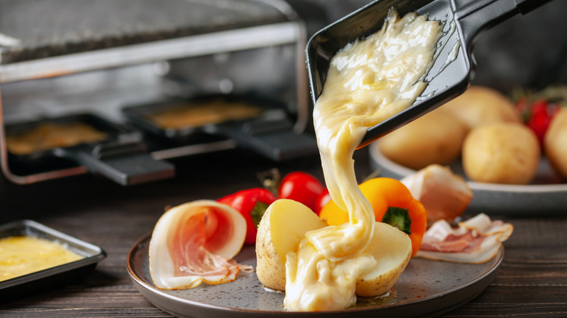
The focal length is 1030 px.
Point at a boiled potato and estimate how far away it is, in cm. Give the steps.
Location: (304, 221)
Edges: (257, 235), (407, 263)
Apparent size = sqrt((407 - 257)^2 + (263 - 235)^2) = 153 px
True size ≈ 8.7 cm
Depth = focal length * true size / apparent size = 1030 * 8.7 / 153 = 58.6 cm
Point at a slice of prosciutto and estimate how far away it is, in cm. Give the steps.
Location: (196, 245)
Edges: (150, 273), (243, 218)
Apparent size = sqrt((243 - 150)^2 + (273 - 218)^2) = 108 px
True size ≈ 6.8 cm
Depth = focal length * true size / apparent size = 1030 * 6.8 / 108 = 64.9 cm
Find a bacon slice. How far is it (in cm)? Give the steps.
Location: (465, 240)
Edges: (420, 247), (512, 231)
Apparent size = sqrt((512 - 420)^2 + (247 - 231)^2) = 93 px
True size ≈ 6.1 cm
Depth = focal length * true size / apparent size = 1030 * 6.1 / 93 = 67.6 cm
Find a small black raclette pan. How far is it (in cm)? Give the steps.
Location: (225, 124)
Edges: (122, 109), (314, 137)
Apparent size = sqrt((314 - 122)^2 + (137 - 109)^2) = 194 px
True size ≈ 16.0 cm
Depth = focal length * true size / apparent size = 1030 * 16.0 / 194 = 84.9 cm
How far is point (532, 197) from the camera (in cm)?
75.6
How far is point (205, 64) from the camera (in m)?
1.000
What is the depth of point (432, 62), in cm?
58.4
